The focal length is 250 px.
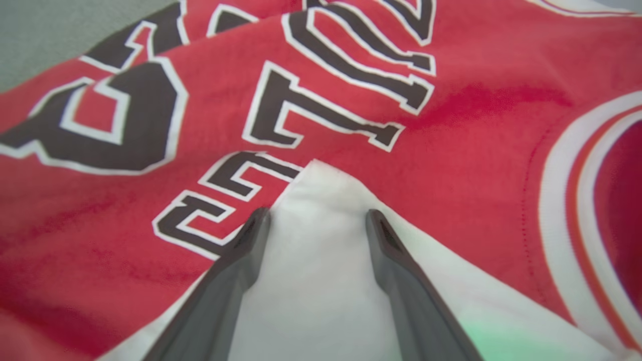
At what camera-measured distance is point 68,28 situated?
6.05 inches

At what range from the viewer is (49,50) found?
0.151 m

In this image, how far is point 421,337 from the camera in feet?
0.200
